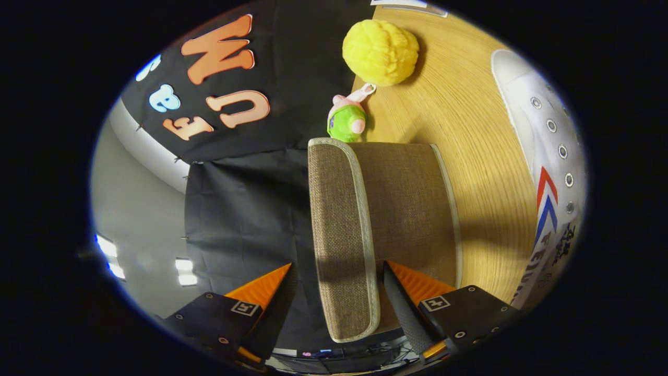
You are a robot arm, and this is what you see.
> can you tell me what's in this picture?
a gripper with two orange and black fingers is over a brown fabric box on a wooden surface, with a fluffy yellow thing, a small green and pink toy, a white sneaker-like item and some colorful letters on black cloth around it.
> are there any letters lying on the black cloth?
yes, there are some colorful letters on the black cloth.
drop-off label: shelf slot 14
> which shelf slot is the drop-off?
the drop-off is shelf slot 14.
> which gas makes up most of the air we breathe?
nitrogen
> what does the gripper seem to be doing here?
handling a brown fabric box
> Find out if the small green plush toy near <346, 121> is farther than 80 cm from the camera
True or false?
false
